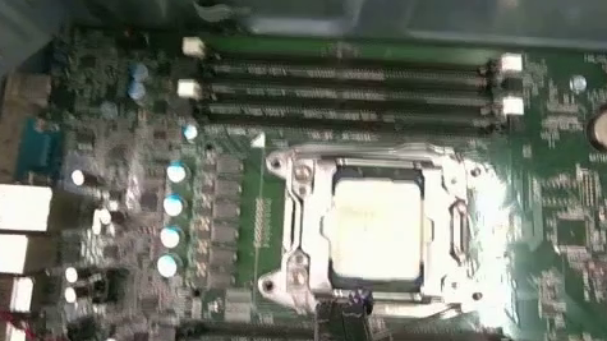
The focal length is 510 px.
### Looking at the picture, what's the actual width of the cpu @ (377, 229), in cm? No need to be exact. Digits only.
5

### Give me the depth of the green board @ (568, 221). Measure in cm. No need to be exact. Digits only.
24

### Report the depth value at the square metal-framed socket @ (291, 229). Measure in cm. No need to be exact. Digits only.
23

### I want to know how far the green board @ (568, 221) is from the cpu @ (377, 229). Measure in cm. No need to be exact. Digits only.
9

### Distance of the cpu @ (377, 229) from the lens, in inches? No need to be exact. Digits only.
9

